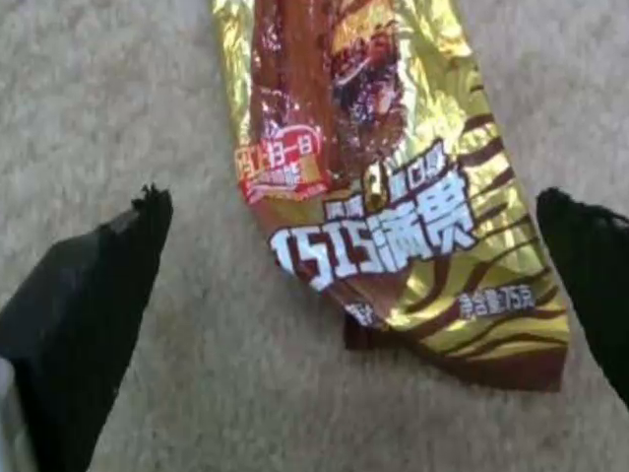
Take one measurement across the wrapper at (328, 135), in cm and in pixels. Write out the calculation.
Real size ≈ 7.3 cm
Edges: (236, 168), (481, 83)
Size in the image = √((481 − 236)² + (168 − 83)²) = 259 px
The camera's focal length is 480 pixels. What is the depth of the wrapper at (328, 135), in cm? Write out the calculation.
Depth = focal length × real size / size in the image = 480 × 7.3 / 259 = 13.5 cm
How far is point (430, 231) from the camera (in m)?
0.131
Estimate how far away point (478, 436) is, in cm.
13.2
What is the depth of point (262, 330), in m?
0.139
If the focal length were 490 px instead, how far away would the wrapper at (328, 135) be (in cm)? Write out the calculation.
Depth = focal length × real size / size in the image = 490 × 7.3 / 259 = 13.8 cm
